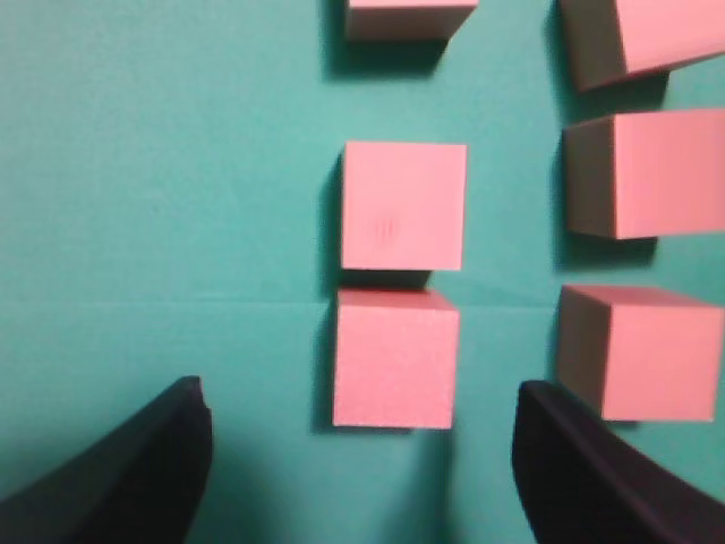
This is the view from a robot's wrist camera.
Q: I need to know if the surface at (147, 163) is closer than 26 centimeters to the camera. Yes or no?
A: yes
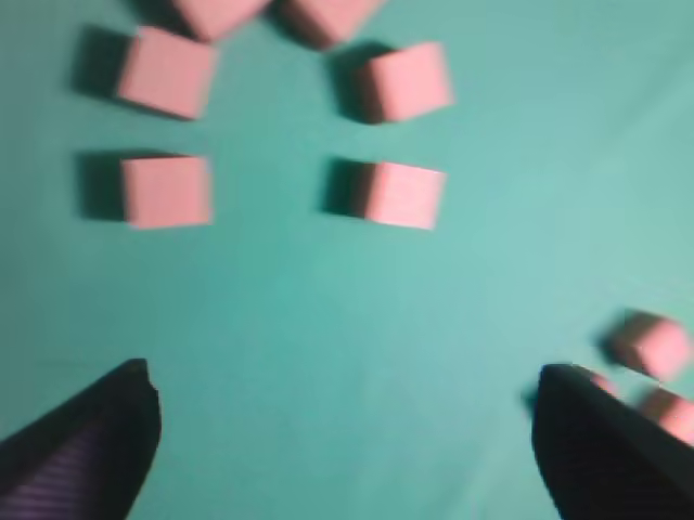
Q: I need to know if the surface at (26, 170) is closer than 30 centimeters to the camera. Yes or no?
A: yes
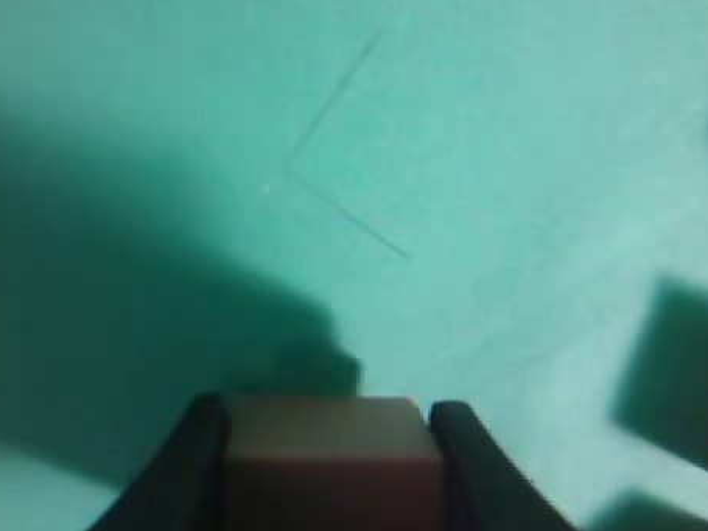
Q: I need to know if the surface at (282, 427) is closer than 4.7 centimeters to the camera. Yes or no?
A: no
